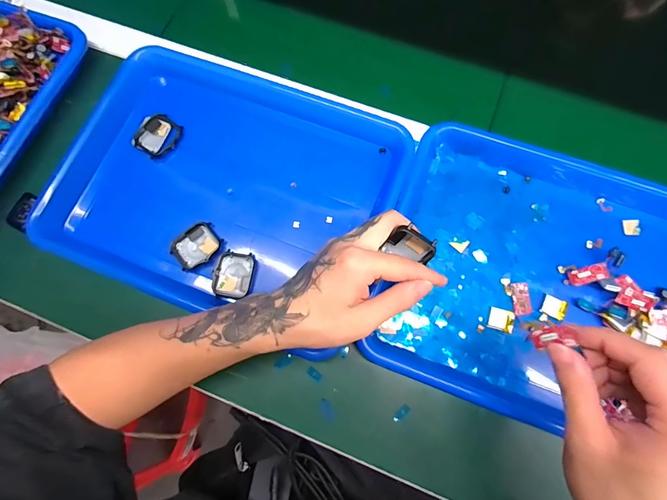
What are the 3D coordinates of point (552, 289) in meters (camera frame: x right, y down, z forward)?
(0.210, 0.038, 0.339)

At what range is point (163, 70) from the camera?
40.8 cm

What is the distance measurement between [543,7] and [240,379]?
3.255ft

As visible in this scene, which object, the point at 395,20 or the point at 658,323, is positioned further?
the point at 395,20

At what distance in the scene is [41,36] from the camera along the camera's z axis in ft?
1.285

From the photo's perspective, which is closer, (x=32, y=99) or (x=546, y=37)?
(x=32, y=99)

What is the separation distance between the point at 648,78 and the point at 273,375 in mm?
1679

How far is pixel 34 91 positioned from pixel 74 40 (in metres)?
0.071

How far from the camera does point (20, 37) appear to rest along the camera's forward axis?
15.18 inches

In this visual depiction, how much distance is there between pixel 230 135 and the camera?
469 mm

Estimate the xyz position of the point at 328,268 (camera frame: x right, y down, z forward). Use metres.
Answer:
(-0.004, 0.013, 0.248)

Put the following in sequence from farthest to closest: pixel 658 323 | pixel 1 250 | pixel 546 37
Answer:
pixel 546 37
pixel 1 250
pixel 658 323

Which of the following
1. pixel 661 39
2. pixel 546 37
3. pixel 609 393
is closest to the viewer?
pixel 609 393

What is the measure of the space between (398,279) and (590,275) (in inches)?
8.09

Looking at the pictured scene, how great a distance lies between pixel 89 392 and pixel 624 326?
1.491ft

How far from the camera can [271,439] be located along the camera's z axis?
1.341 ft

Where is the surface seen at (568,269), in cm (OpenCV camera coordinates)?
(22.5, 1.9, 34.0)

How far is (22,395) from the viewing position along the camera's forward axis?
0.269m

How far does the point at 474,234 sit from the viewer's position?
352 millimetres

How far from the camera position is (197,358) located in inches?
10.52

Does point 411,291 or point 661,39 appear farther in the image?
point 661,39

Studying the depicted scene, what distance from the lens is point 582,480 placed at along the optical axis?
200 millimetres

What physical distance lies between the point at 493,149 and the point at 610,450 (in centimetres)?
28.2
